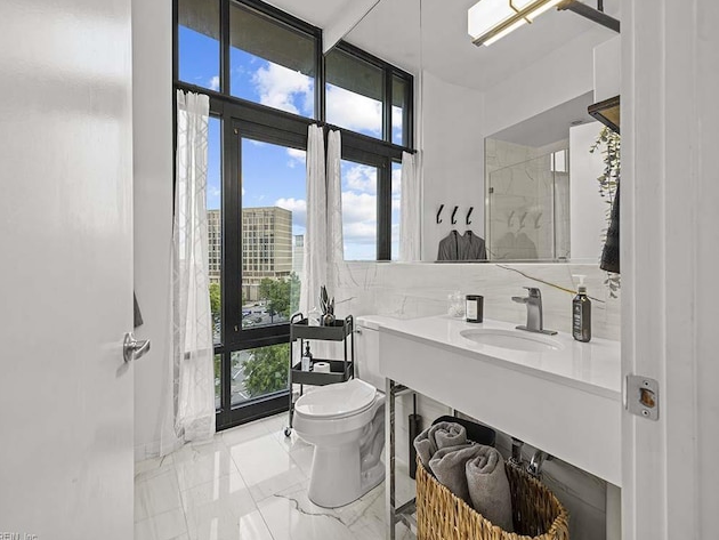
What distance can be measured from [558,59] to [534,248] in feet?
2.43

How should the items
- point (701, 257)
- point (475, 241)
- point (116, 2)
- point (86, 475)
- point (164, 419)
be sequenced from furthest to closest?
point (164, 419), point (475, 241), point (116, 2), point (86, 475), point (701, 257)

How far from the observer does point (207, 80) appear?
7.26 feet

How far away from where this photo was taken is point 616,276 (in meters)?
1.10

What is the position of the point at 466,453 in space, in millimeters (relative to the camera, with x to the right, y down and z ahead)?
(353, 607, 1112)

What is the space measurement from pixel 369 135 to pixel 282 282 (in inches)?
51.2

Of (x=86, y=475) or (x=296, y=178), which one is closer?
(x=86, y=475)

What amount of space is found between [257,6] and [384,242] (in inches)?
74.6

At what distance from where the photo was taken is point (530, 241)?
1397 mm

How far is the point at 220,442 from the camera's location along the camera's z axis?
2142 millimetres

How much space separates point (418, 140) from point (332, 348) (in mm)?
1558

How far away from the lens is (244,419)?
2.38 m

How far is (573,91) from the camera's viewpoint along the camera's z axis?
49.9 inches

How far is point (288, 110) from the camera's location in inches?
98.3

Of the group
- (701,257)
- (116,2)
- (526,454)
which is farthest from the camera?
(526,454)

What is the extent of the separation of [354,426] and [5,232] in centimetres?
151

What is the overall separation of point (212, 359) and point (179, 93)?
5.38 ft

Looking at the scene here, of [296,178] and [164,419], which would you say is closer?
[164,419]

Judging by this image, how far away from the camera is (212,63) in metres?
2.25

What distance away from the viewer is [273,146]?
2.49 meters

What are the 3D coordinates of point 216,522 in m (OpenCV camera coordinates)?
(-0.63, 1.12, 1.50)

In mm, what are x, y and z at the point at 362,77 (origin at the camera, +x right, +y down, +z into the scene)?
(22, -1470, 2560)

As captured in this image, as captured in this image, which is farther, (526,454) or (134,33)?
(134,33)
